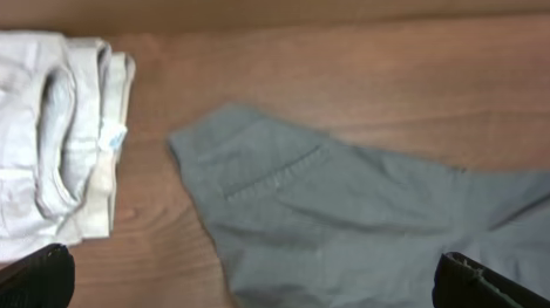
The gap between the jaw tips and the grey cloth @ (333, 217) is about 39.8 cm.
